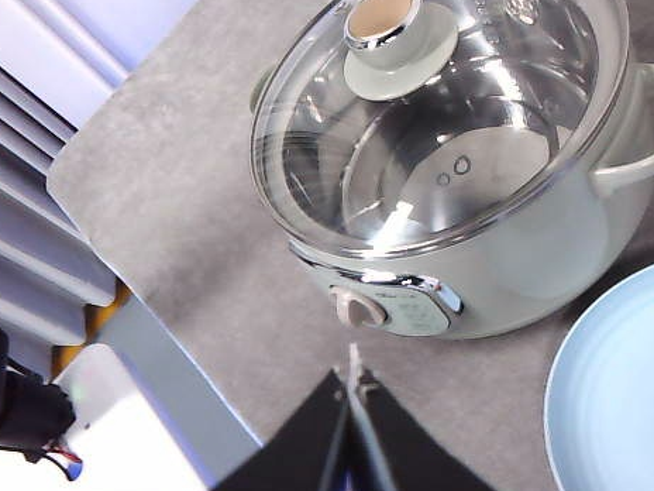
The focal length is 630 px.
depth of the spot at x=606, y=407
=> approximately 37.0 cm
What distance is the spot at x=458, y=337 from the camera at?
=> approximately 41.4 cm
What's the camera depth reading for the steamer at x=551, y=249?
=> approximately 34.6 cm
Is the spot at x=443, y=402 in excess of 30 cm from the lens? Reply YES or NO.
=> YES
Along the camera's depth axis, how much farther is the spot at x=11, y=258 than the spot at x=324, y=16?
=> approximately 105.8 cm
